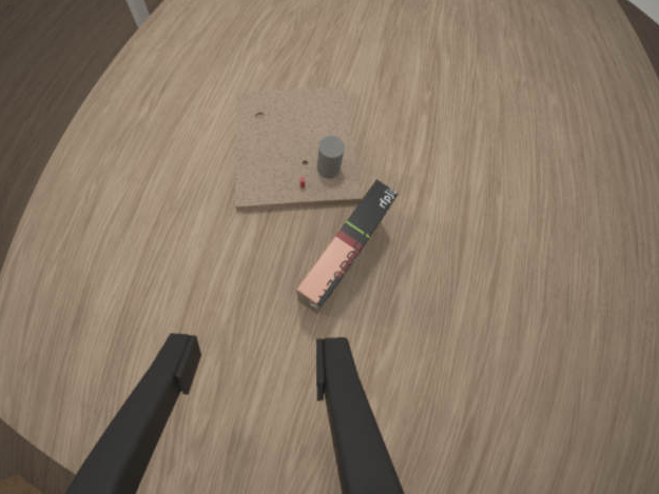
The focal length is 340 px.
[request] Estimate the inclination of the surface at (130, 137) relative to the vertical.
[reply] 90°
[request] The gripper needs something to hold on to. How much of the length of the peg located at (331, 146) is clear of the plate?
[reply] 4 centimeters
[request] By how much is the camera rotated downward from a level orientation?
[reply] 73°
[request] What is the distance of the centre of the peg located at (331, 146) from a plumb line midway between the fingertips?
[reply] 16 centimeters
